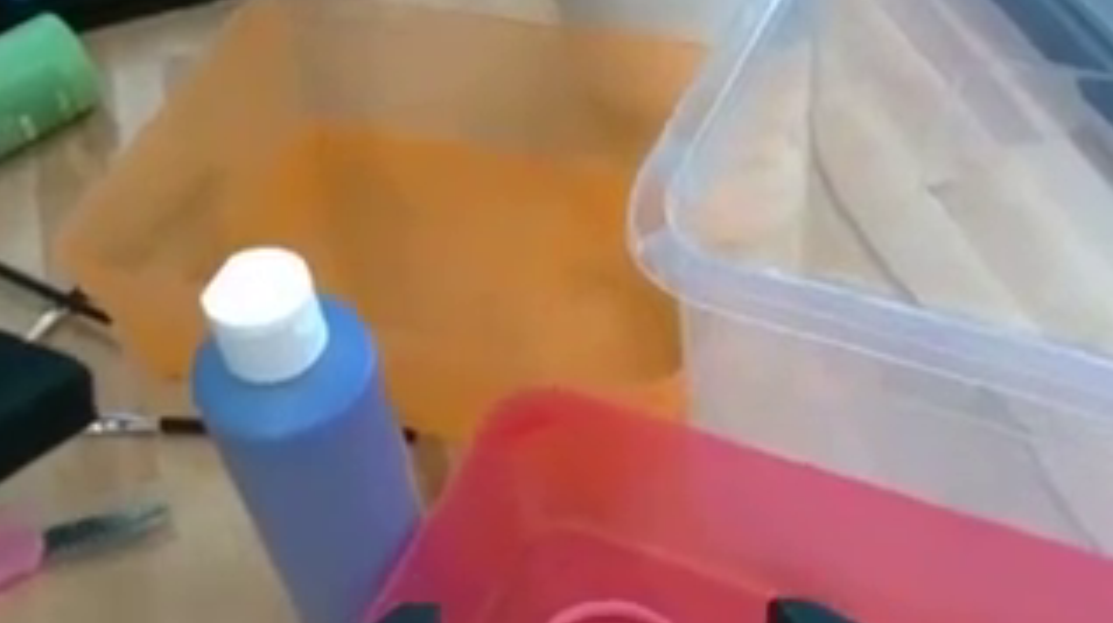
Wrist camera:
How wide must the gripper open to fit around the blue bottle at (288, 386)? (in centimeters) The blue bottle at (288, 386) is roughly 4.6 centimeters across.
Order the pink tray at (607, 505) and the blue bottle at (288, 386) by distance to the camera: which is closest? The nearer to the camera, of the pink tray at (607, 505) and the blue bottle at (288, 386), is the blue bottle.
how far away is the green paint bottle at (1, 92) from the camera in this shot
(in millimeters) The green paint bottle at (1, 92) lies at roughly 555 millimeters from the camera.
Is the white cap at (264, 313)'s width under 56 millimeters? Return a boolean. True
